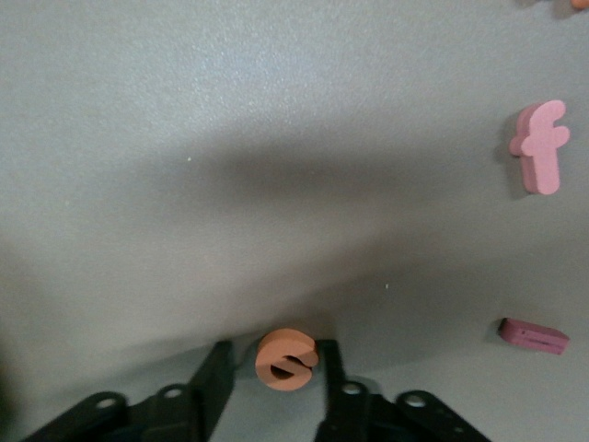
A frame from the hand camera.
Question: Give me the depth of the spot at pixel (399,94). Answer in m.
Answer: ~0.127 meters

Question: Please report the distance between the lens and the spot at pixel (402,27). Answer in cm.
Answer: ~12.1 centimeters

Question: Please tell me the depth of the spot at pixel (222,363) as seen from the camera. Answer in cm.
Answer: ~14.5 centimeters

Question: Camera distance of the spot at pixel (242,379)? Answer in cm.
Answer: ~15.6 centimeters

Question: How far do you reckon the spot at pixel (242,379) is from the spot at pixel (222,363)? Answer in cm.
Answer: ~1.7 centimeters

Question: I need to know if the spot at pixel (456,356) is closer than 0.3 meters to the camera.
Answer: yes

